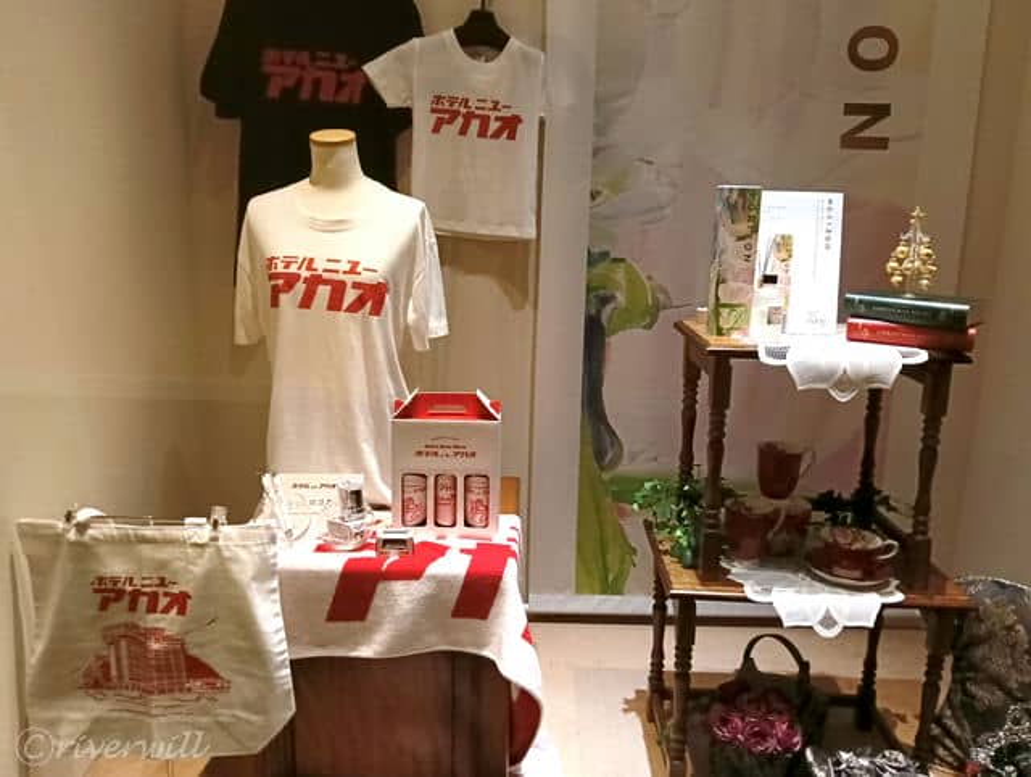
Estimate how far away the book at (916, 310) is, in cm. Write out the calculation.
Endpoints: (843, 302), (973, 317)
Physical size ≈ 23.0 cm
Size in pixels = √((973 − 843)² + (317 − 302)²) = 131 px
Focal length ≈ 810 px
Distance = focal length × physical size ÷ size in pixels = 810 × 23.0 ÷ 131 = 142.2 cm
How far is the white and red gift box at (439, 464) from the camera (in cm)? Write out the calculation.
Endpoints: (447, 391), (447, 536)
Physical size ≈ 27.8 cm
Size in pixels = 536 − 391 = 145 px
Distance = focal length × physical size ÷ size in pixels = 810 × 27.8 ÷ 145 = 155.3 cm
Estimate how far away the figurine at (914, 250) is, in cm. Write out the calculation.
Endpoints: (925, 213), (891, 286)
Physical size ≈ 14.0 cm
Size in pixels = √((925 − 891)² + (286 − 213)²) = 81 px
Distance = focal length × physical size ÷ size in pixels = 810 × 14.0 ÷ 81 = 140.0 cm
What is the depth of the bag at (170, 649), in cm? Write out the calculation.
Endpoints: (21, 637), (286, 637)
Physical size ≈ 42.8 cm
Size in pixels = 286 − 21 = 265 px
Distance = focal length × physical size ÷ size in pixels = 810 × 42.8 ÷ 265 = 130.8 cm
